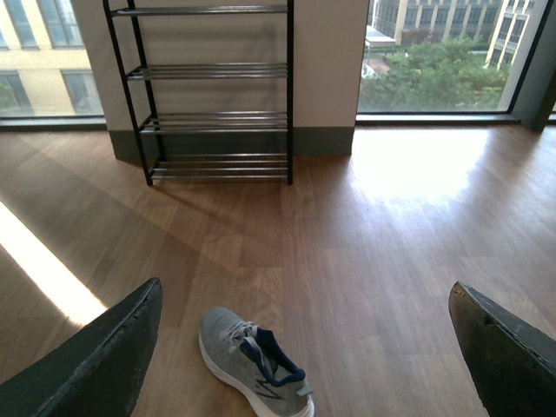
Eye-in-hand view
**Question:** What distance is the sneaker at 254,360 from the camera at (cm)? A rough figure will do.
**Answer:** Its depth is about 54 cm.

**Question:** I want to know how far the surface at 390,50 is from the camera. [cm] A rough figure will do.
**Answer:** About 153 cm from the camera.

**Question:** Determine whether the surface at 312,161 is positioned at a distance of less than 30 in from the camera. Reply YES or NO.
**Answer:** NO

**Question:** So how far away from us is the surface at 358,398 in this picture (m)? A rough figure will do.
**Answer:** Close to 0.56 m.

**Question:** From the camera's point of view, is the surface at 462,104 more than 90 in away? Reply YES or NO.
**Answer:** NO

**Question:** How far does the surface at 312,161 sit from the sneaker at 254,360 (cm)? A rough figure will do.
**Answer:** The distance is about 93 cm.

